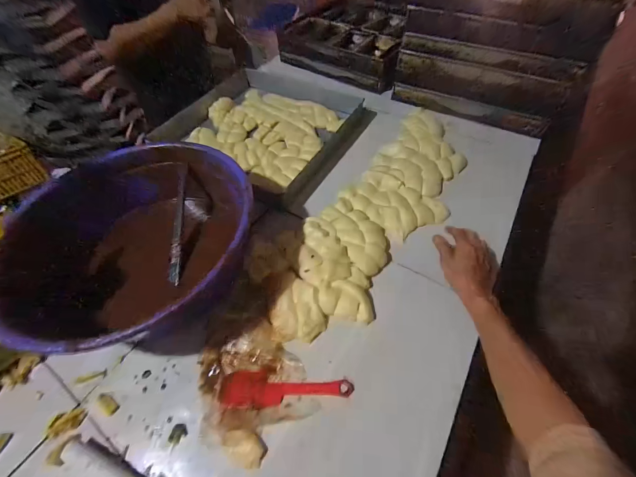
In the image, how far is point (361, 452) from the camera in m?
0.38

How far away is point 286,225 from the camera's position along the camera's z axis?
625 millimetres

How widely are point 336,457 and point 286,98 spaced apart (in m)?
0.93

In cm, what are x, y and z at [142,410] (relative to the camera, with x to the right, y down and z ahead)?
(-27.1, 26.7, 42.5)

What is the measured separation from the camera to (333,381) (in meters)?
0.44

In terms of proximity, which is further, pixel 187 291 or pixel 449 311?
pixel 187 291

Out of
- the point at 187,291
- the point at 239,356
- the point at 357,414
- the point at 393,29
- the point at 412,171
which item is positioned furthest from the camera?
the point at 393,29

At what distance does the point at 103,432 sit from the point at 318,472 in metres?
0.33

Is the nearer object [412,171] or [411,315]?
[411,315]

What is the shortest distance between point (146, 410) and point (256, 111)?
809 millimetres

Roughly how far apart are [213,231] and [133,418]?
320 millimetres

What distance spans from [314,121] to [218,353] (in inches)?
26.55

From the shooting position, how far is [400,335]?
435 mm

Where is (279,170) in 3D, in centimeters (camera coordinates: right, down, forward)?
(-10.1, -17.6, 71.5)

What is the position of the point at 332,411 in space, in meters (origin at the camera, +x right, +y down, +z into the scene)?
(0.021, 0.260, 0.413)

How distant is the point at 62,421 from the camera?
425 millimetres

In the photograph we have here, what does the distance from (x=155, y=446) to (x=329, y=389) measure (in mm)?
263

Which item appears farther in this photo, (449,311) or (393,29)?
(393,29)

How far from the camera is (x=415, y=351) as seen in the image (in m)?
0.42

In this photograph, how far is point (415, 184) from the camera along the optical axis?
2.195 feet

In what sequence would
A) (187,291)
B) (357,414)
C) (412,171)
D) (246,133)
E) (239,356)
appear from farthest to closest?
1. (246,133)
2. (412,171)
3. (187,291)
4. (239,356)
5. (357,414)

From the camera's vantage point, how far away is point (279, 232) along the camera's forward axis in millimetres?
610

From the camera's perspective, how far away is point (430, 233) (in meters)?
0.53
